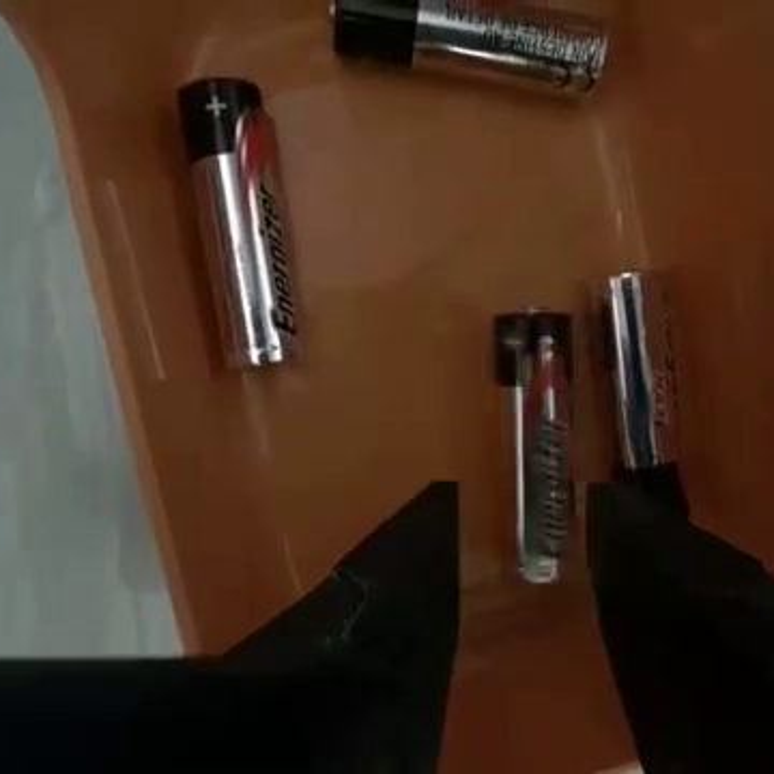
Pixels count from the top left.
What does the arm have to do, in the gripper's frame, to bring its fingertips to the orange tray at <770, 256>? [m] Number only. Use signs: + is left and up and forward. (-0.039, +0.037, +0.014)
